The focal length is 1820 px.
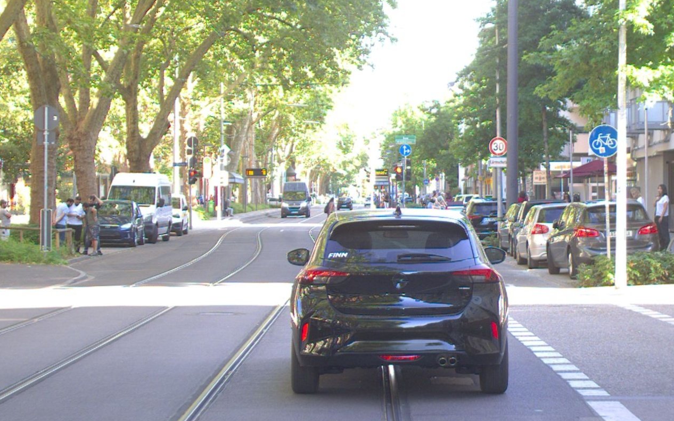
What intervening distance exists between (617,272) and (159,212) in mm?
34924

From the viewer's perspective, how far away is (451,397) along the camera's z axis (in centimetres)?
1400

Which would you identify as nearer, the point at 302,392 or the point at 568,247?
the point at 302,392

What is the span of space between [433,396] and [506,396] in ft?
2.17

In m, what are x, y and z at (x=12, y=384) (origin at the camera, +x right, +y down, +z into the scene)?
(-2.69, 1.44, 15.24)

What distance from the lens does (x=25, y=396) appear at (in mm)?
14363

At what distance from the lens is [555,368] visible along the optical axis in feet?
53.9

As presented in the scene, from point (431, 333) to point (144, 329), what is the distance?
9134mm

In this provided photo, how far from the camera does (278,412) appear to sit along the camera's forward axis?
517 inches

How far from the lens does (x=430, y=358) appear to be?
13.2m

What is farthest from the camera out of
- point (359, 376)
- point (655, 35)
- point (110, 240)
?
point (110, 240)

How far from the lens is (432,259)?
1342cm

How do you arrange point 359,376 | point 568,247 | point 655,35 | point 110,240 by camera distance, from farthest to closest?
point 110,240 → point 568,247 → point 655,35 → point 359,376

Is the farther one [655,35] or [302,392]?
[655,35]

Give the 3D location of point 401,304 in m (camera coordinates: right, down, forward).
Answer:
(0.47, 0.69, 13.34)

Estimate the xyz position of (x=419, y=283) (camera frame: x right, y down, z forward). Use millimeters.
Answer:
(605, 537, 13376)

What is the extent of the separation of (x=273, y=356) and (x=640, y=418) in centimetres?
563

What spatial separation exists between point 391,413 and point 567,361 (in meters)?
4.16

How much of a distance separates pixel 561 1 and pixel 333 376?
1706 inches

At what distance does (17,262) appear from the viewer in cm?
4184

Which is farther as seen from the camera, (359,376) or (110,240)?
(110,240)

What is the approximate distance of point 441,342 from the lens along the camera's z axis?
1326 cm

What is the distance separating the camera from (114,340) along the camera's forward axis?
20.0m
